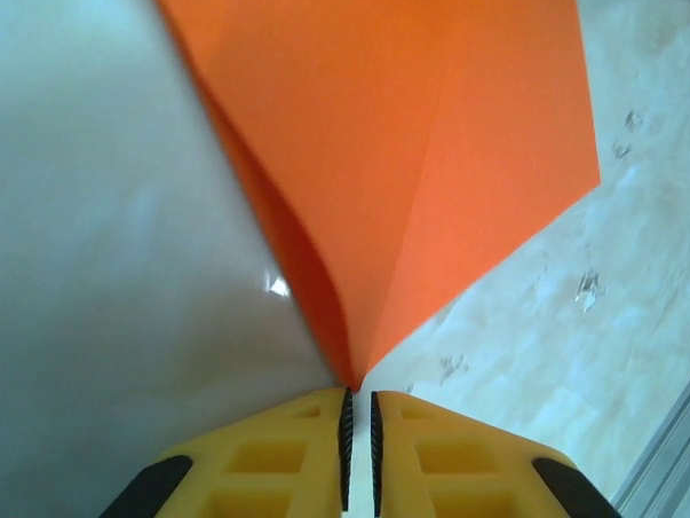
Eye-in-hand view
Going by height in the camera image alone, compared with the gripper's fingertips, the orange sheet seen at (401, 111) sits higher.
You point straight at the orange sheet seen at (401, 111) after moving 7mm right and 57mm up.
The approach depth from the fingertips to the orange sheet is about 23mm.
